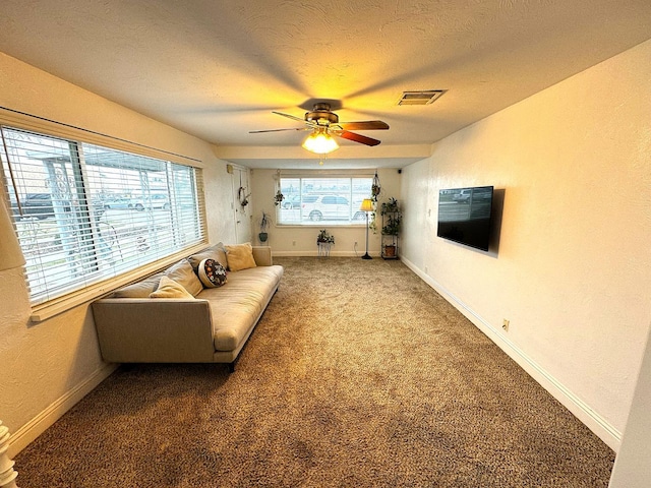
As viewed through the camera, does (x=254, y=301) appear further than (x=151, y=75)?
Yes

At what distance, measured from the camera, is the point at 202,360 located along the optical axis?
212 cm

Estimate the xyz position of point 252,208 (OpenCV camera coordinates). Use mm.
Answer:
(-1711, -826, 6281)

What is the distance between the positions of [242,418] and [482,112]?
3.29 meters

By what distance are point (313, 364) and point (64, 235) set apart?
2139mm

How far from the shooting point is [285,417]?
177cm

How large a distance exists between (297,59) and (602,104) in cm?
184

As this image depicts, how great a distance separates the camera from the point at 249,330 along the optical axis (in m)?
2.54

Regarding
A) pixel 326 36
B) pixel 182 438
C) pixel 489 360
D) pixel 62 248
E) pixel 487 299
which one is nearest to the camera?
pixel 326 36

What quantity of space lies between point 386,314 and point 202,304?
2.13 metres

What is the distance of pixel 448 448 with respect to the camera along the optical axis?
5.07ft

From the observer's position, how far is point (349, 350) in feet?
8.35

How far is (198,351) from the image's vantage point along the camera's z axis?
211cm

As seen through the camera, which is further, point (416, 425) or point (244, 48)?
point (416, 425)

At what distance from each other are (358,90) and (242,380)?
243 cm

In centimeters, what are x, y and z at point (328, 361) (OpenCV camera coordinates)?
(2, 105, 238)

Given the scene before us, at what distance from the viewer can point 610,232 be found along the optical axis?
1547mm

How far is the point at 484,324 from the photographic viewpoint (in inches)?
111

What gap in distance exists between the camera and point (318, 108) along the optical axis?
7.60ft

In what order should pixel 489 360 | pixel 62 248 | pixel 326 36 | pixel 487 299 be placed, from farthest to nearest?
pixel 487 299 > pixel 489 360 > pixel 62 248 > pixel 326 36

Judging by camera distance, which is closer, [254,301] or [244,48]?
[244,48]

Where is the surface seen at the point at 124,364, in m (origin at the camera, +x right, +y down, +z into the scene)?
(-1.73, 1.04, 2.30)

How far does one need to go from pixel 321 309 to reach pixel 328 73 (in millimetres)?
2597
